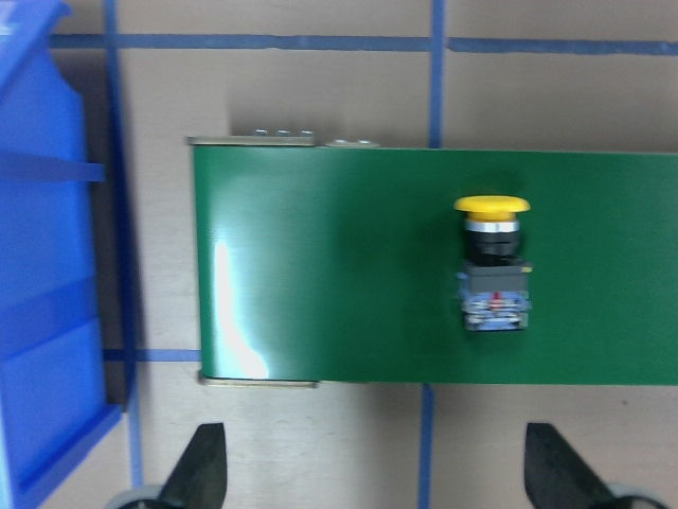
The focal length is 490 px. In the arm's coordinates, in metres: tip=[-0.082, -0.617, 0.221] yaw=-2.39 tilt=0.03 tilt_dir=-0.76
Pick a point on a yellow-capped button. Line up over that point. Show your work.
Yellow-capped button: pixel (485, 209)
Going straight down, the gripper lands at: (363, 324)
Offset right in the image: about 0.074 m
Offset up in the image: about 0.072 m
Image right, in the arm's axes = (cos(yaw), sin(yaw)) = (cos(-2.39), sin(-2.39)) = (-0.731, -0.683)
Image up, in the arm's axes = (-sin(yaw), cos(yaw)) = (0.683, -0.731)
Move = offset right * image right + offset up * image up = 0.074 * (-0.731, -0.683) + 0.072 * (0.683, -0.731) = (-0.005, -0.103) m
New position = tip + move = (-0.082, -0.617) + (-0.005, -0.103) = (-0.087, -0.720) m
Length of the move = sqrt((-0.005)^2 + (-0.103)^2) = 0.103 m
Lined up before the move (within 0.02 m)? 0.103 >= 0.02, so no
